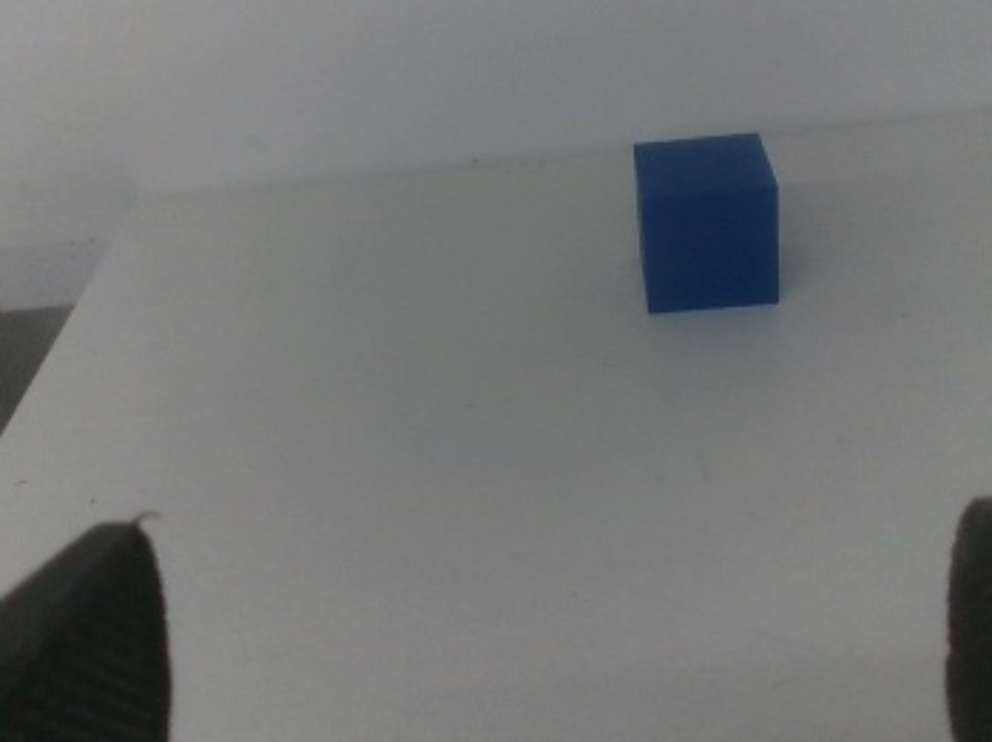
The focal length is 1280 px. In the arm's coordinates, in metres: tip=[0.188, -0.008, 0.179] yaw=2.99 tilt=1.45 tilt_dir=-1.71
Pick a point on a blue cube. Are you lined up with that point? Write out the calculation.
Blue cube: pixel (706, 191)
Where the gripper would land if it went straight down: below the picture
Offset right in the picture ≈ 0.057 m
Offset up in the picture ≈ 0.346 m
Picture right, in the arm's axes = (cos(yaw), sin(yaw)) = (cos(2.99), sin(2.99)) = (-0.989, 0.151)
Picture up, in the arm's axes = (-sin(yaw), cos(yaw)) = (-0.151, -0.989)
Move = offset right * picture right + offset up * picture up = 0.057 * (-0.989, 0.151) + 0.346 * (-0.151, -0.989) = (-0.109, -0.334) m
New position = tip + move = (0.188, -0.008) + (-0.109, -0.334) = (0.079, -0.342) m
Length of the move = sqrt((-0.109)^2 + (-0.334)^2) = 0.351 m
Lined up (within 0.02 m)? 0.351 >= 0.02, so no
